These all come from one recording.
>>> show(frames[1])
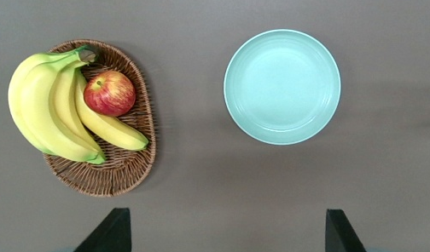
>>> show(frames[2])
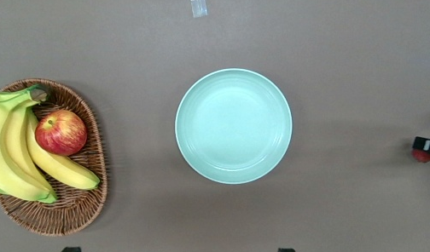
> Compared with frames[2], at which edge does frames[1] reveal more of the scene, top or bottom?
bottom
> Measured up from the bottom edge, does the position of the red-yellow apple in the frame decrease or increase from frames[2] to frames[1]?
increase
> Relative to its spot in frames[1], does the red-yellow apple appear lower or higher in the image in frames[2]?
lower
